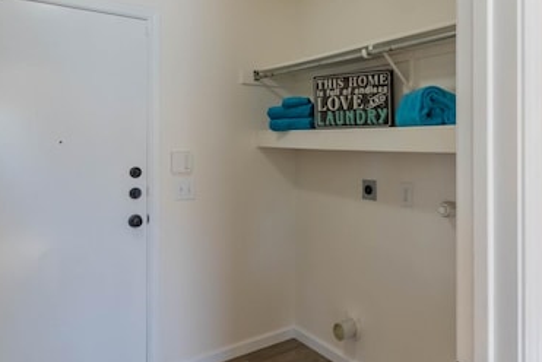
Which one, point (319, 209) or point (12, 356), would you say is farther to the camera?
point (319, 209)

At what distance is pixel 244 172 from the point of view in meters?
2.87

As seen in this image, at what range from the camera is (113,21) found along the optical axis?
2413mm

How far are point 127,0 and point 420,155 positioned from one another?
5.82 ft

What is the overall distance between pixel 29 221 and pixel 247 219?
3.78ft

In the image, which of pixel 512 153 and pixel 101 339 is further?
pixel 101 339

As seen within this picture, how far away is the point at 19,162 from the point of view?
228 cm

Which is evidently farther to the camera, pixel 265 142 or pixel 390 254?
pixel 265 142

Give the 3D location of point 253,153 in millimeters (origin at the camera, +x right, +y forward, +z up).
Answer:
(-96, 2896, 186)

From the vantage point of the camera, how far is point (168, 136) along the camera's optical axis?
2.60 m

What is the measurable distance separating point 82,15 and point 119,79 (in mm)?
358

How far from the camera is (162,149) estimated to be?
2.59m

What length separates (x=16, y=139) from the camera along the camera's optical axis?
226 cm

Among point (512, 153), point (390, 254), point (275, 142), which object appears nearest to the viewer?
point (512, 153)

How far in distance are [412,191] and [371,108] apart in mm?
469

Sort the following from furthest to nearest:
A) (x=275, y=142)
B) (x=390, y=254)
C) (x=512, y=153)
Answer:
(x=275, y=142) → (x=390, y=254) → (x=512, y=153)

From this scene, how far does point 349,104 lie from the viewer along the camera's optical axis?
223 cm

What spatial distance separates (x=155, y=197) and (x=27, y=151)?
64 cm

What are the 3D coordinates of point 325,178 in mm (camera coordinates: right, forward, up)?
(360, 2773, 20)

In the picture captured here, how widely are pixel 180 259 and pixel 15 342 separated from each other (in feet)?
2.66

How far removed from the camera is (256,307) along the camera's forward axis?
9.81ft

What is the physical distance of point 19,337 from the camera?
7.73 ft

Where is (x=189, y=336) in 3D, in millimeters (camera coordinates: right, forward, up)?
(-452, 2774, -902)
